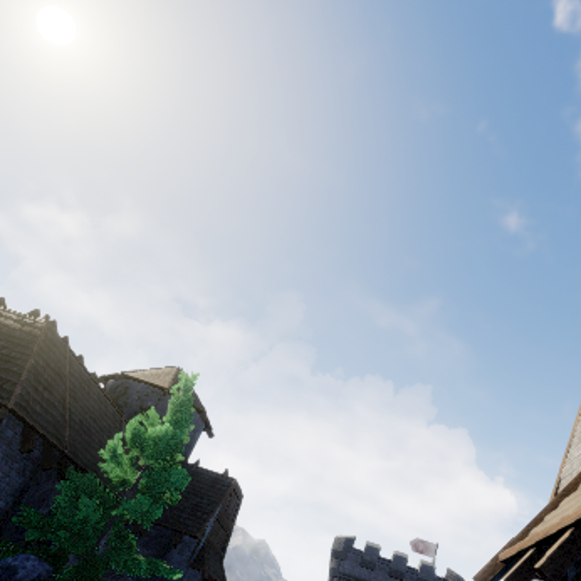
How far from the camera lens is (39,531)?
557 inches

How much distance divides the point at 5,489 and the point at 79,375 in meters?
4.75

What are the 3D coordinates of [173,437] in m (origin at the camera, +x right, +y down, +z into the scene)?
(-3.33, 4.50, 16.77)

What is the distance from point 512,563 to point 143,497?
36.7 feet

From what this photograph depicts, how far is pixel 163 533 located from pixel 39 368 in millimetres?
11267

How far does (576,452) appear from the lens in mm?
6764

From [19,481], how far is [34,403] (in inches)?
97.8

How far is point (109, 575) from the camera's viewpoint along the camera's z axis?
23.1m

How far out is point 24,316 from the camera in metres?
18.1

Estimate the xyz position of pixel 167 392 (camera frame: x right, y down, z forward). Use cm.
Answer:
(-573, 512, 2755)

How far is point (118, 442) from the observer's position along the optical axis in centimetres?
1650

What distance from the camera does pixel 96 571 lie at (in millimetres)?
14816

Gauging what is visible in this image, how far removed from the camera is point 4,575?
12.7m

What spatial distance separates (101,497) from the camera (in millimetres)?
15859

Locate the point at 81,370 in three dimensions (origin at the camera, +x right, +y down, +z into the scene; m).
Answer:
(-6.97, 2.89, 20.11)

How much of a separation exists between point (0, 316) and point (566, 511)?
1713cm

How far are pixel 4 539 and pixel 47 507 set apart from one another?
2.83m

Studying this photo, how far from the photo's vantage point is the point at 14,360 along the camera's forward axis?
15.9 meters
